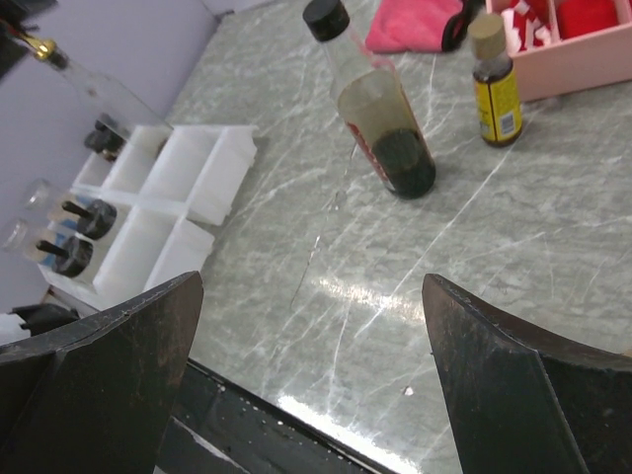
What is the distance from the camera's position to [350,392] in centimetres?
41.2

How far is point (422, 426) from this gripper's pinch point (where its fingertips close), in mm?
289

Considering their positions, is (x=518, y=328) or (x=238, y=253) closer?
(x=518, y=328)

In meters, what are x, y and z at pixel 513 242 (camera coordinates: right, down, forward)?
(0.195, 0.007, 0.397)

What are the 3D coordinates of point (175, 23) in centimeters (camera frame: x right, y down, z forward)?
(-34.0, -48.6, 88.1)

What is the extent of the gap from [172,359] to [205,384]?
42.3cm

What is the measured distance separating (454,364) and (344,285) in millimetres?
357

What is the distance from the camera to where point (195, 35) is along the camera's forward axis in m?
0.928

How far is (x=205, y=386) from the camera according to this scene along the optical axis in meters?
0.498

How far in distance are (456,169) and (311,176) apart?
0.206 metres

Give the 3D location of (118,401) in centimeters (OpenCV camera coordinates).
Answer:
(-4.8, 3.9, 9.0)

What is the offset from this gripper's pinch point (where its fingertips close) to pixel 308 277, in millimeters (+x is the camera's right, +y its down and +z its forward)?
(-14, 36, 347)

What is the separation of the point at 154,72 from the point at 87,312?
1.753 feet

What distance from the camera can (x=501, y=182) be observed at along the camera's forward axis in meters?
0.430

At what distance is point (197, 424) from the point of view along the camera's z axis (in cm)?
48.0

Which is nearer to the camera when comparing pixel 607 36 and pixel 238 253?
pixel 607 36

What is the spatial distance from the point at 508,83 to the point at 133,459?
1.343ft

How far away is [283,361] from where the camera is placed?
46.3 cm

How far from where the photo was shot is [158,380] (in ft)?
0.365

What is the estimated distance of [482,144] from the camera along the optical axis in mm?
460

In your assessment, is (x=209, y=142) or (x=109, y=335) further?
(x=209, y=142)

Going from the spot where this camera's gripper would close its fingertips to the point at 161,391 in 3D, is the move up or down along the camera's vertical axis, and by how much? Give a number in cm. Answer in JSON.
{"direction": "down", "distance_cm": 2.8}

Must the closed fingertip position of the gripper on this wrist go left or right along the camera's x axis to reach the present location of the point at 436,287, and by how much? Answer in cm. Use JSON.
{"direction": "right", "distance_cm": 4.3}

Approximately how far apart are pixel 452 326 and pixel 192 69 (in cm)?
99.3

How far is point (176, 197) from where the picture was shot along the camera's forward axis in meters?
0.648

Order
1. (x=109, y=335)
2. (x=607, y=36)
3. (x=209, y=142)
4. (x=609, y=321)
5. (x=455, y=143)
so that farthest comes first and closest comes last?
(x=209, y=142)
(x=455, y=143)
(x=607, y=36)
(x=609, y=321)
(x=109, y=335)

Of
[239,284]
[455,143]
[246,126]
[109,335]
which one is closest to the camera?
[109,335]
